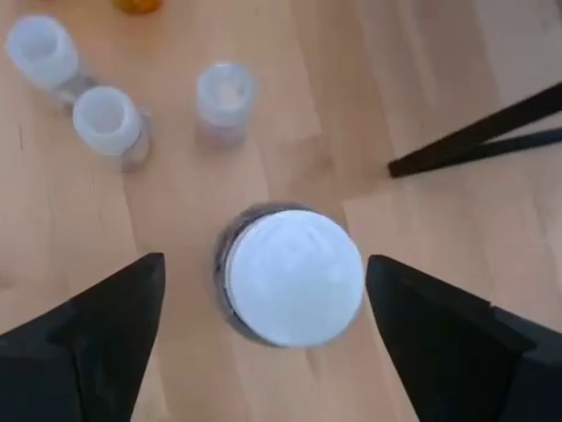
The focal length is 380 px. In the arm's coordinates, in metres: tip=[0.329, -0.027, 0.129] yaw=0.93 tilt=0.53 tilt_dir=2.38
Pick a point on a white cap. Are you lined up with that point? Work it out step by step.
White cap: at (294, 276)
Going straight down, the gripper lands at: (258, 276)
Offset right in the image ≈ 0.014 m
Offset up in the image ≈ 0.000 m
Image right, in the arm's axes = (cos(yaw), sin(yaw)) = (cos(0.93), sin(0.93)) = (0.598, 0.802)
Image up, in the arm's axes = (-sin(yaw), cos(yaw)) = (-0.802, 0.598)
Move = offset right * image right + offset up * image up = 0.014 * (0.598, 0.802) + 0.000 * (-0.802, 0.598) = (0.008, 0.011) m
Target = tip + move = (0.329, -0.027) + (0.008, 0.011) = (0.337, -0.016) m
Distance to move = sqrt(0.008^2 + 0.011^2) = 0.014 m
Lined up (within 0.02 m)? 0.014 < 0.02, so yes
